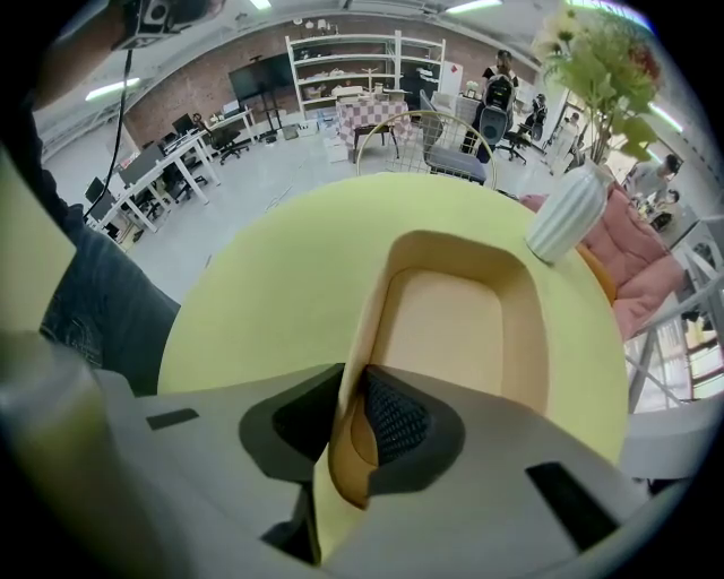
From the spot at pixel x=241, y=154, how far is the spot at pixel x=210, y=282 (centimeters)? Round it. ~417 centimeters
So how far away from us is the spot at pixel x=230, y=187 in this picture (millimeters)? ~1832 millimeters
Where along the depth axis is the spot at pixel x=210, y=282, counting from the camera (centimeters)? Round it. ~16 centimeters
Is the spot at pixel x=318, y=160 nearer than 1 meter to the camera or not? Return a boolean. False
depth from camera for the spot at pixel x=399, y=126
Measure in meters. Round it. ~1.43 meters
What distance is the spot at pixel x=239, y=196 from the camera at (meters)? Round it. ~1.66 meters
